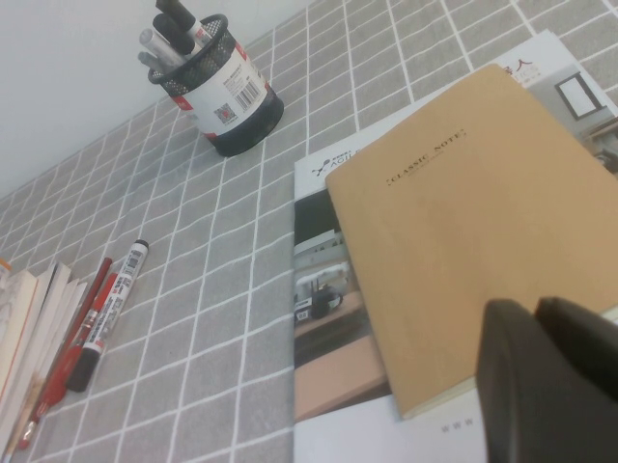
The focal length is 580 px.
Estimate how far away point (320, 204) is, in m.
0.43
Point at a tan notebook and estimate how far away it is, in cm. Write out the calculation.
Position in the image: (463, 221)
Opposite edges: (359, 285), (598, 161)
Span in pixels = √((598 − 359)² + (285 − 161)²) = 269 px
Physical span ≈ 14.0 cm
Depth = focal length × physical span / span in pixels = 580 × 14.0 / 269 = 30.2 cm
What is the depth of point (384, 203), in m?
0.37
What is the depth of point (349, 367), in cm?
31.4
